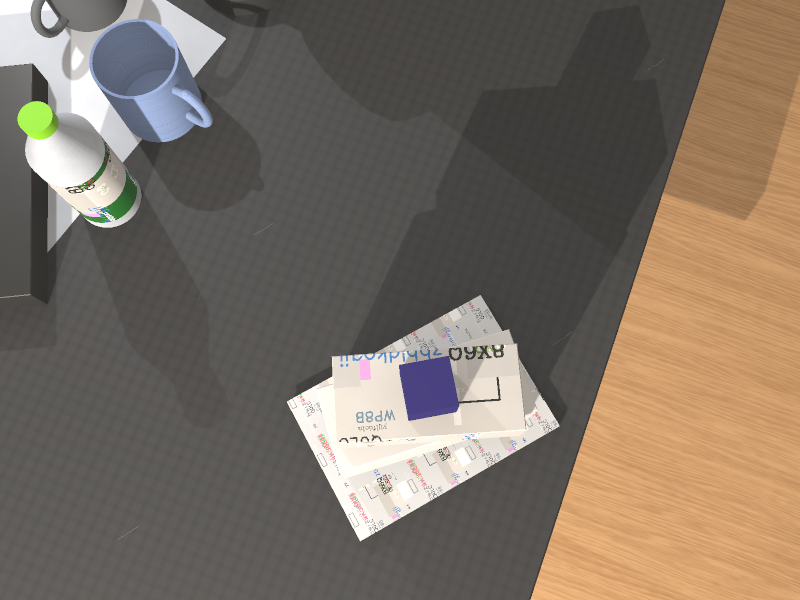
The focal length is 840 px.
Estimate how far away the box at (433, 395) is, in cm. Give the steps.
Actual size ≈ 15.5 cm
Endpoints: (334, 402), (521, 389)
Apparent size = √((521 - 334)² + (402 - 389)²) = 187 px
Depth = focal length · actual size / apparent size = 840 · 15.5 / 187 = 69.6 cm
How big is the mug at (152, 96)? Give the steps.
Actual size ≈ 12.7 cm
Endpoints: (117, 24), (173, 139)
Apparent size = √((173 - 117)² + (139 - 24)²) = 128 px
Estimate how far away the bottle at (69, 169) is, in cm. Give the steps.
Actual size ≈ 6.5 cm
Endpoints: (52, 187), (101, 137)
Apparent size = √((101 - 52)² + (187 - 137)²) = 70 px
Depth = focal length · actual size / apparent size = 840 · 6.5 / 70 = 78.0 cm
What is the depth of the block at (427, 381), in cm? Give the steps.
Actual size ≈ 4.4 cm
Endpoints: (423, 360), (434, 415)
Apparent size = √((434 - 423)² + (415 - 360)²) = 56 px
Depth = focal length · actual size / apparent size = 840 · 4.4 / 56 = 66.0 cm
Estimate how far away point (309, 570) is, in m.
0.81
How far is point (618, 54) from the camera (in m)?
0.94
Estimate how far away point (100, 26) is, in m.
0.95
